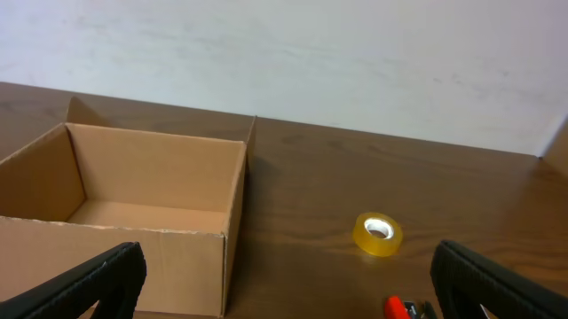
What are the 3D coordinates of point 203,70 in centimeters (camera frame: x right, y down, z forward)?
(-15.3, -17.3, 56.6)

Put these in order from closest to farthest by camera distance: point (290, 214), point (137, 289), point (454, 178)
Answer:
point (137, 289) < point (290, 214) < point (454, 178)

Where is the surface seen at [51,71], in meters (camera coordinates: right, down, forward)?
(-0.483, -0.183, 0.598)

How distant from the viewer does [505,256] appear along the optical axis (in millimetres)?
350

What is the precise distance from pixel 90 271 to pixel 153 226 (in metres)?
0.272

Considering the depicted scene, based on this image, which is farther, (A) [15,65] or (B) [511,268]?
(A) [15,65]

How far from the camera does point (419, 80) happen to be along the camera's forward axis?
0.561 m

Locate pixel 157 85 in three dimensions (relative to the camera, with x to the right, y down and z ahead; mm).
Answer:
(-255, -150, 590)

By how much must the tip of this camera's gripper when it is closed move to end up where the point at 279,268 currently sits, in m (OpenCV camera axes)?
(-0.002, 0.078, 0.200)

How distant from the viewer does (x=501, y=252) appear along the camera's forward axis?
35.5cm

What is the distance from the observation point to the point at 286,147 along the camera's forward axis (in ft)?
1.702

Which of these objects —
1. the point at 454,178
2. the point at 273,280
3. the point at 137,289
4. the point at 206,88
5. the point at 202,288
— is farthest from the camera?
the point at 206,88

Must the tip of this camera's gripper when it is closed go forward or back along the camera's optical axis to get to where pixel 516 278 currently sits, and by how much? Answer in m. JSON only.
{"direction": "back", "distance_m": 0.031}

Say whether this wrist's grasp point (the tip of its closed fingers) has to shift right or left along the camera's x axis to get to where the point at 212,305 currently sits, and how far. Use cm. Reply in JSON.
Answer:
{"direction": "left", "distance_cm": 5.6}

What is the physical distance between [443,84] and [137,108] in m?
0.609

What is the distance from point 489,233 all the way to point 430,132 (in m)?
0.284

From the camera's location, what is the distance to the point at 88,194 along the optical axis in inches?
13.35

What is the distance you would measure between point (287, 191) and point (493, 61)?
1.550ft

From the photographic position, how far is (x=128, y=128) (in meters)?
0.503

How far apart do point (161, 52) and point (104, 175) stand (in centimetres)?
32.2

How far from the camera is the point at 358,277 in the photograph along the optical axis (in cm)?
29.6

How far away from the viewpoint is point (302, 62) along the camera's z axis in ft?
1.790

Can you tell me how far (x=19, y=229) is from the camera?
0.623 ft

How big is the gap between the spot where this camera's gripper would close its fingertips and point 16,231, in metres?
0.202

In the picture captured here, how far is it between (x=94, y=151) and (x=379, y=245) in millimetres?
331

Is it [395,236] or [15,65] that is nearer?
[395,236]
